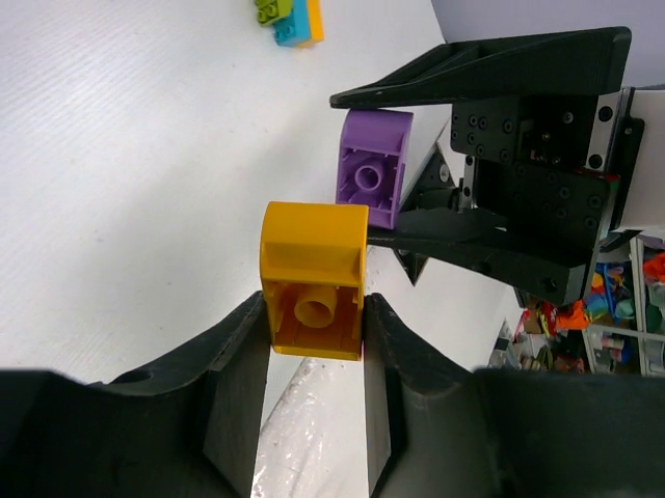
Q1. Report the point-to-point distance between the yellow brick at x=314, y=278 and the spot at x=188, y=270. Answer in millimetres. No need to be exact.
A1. 278 mm

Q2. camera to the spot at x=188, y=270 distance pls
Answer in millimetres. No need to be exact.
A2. 370 mm

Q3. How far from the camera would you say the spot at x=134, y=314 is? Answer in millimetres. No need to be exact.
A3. 338 mm

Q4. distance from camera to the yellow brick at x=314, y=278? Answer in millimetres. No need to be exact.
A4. 121 mm

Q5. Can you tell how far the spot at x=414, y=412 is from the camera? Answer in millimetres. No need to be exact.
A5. 51 mm

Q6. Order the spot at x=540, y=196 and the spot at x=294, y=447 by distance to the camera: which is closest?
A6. The spot at x=540, y=196

